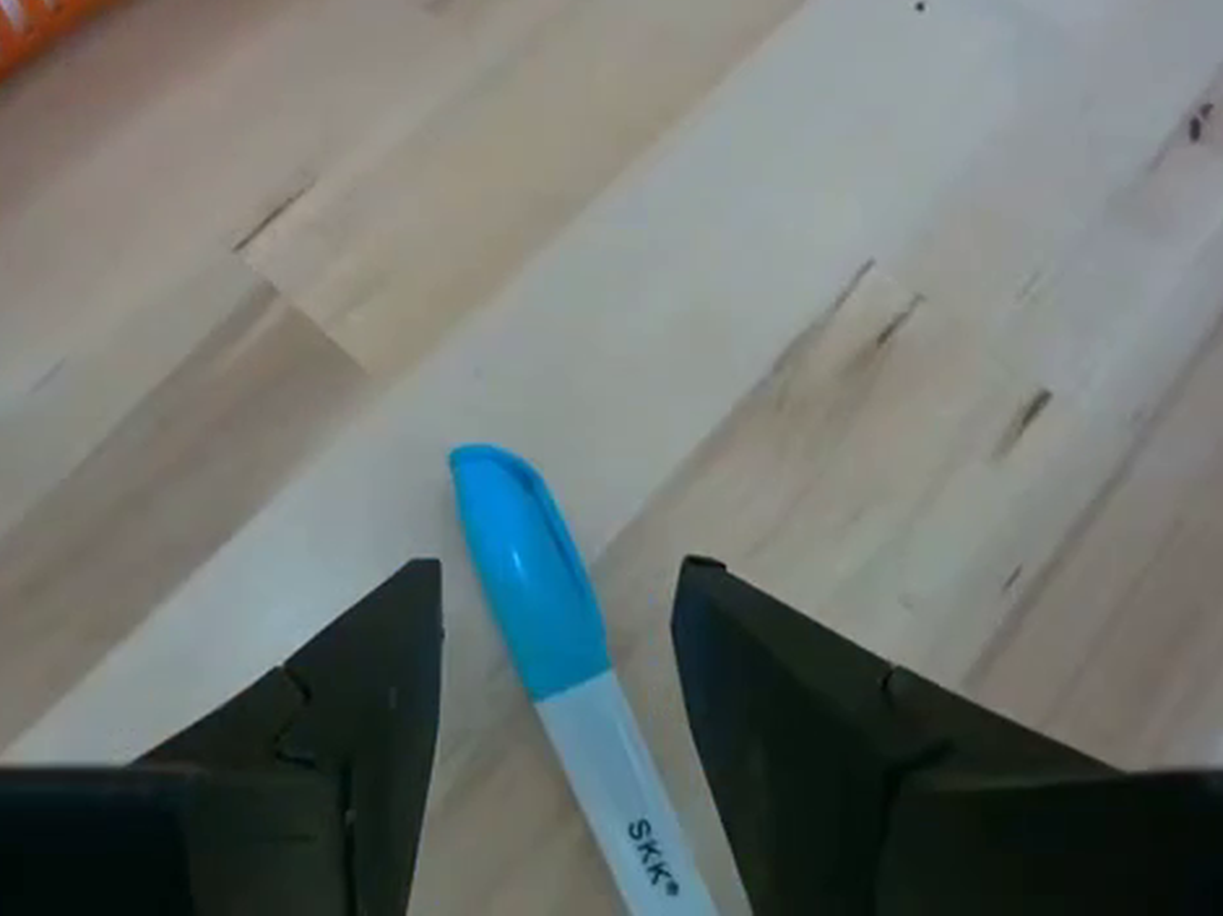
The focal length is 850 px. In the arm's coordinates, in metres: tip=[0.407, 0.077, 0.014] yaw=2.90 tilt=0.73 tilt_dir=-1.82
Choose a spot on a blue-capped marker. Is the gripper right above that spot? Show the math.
Blue-capped marker: at (524, 552)
Spot straight below the gripper: (558, 618)
Error right in the image: about -0.004 m
Error up in the image: about 0.009 m
Image right, in the arm's axes = (cos(yaw), sin(yaw)) = (cos(2.90), sin(2.90)) = (-0.971, 0.239)
Image up, in the arm's axes = (-sin(yaw), cos(yaw)) = (-0.239, -0.971)
Move = error right * image right + error up * image up = -0.004 * (-0.971, 0.239) + 0.009 * (-0.239, -0.971) = (0.002, -0.010) m
New position = tip + move = (0.407, 0.077) + (0.002, -0.010) = (0.409, 0.067) m
Length of the move = sqrt(0.002^2 + (-0.010)^2) = 0.010 m
Lined up (within 0.02 m)? 0.010 < 0.02, so yes
